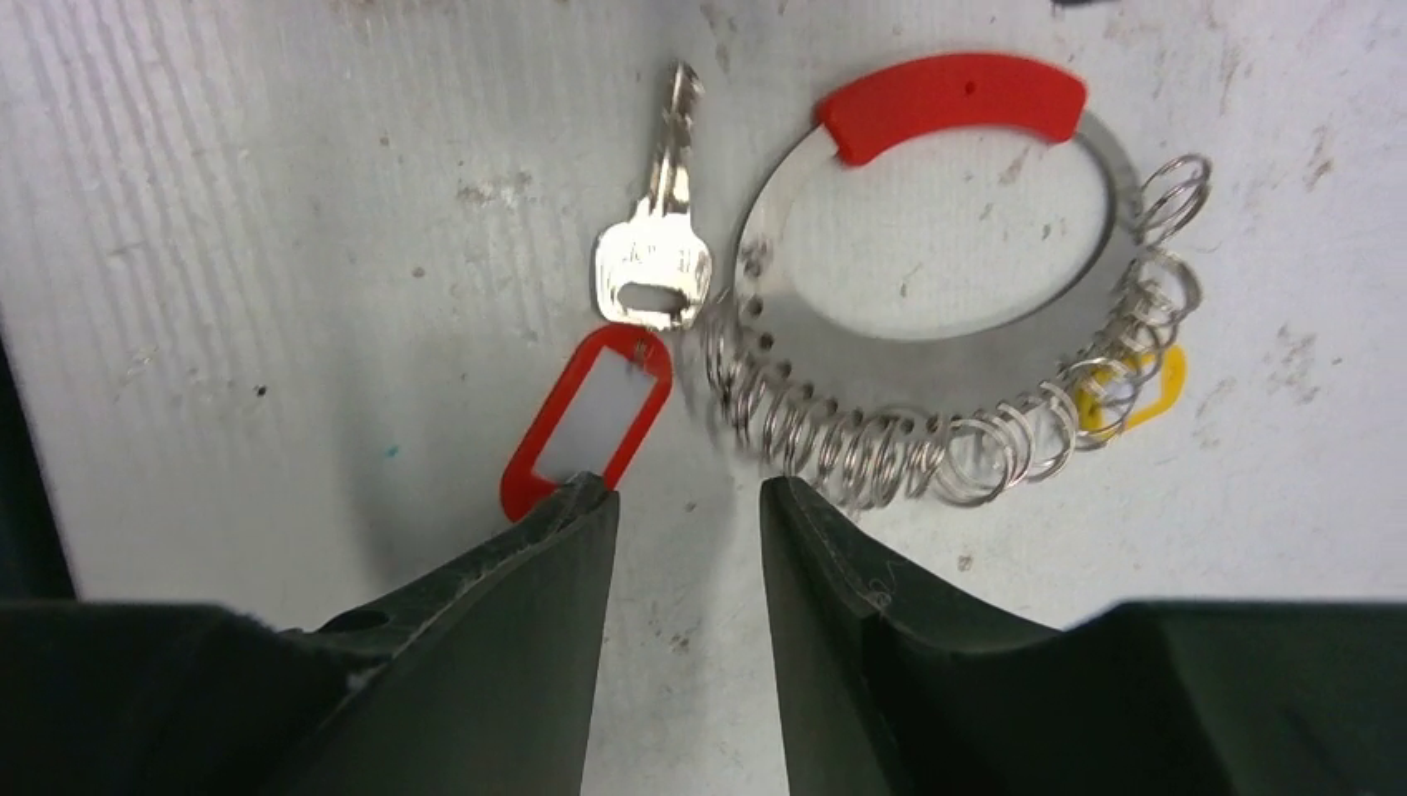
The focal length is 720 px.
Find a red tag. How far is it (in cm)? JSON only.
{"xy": [603, 405], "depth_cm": 15.2}
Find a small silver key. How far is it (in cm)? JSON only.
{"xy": [652, 252], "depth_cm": 15.0}
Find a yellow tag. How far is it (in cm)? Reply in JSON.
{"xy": [1175, 360], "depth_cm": 22.6}
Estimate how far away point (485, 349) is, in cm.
14.0
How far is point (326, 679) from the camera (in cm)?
4.2
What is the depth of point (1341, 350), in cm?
26.3
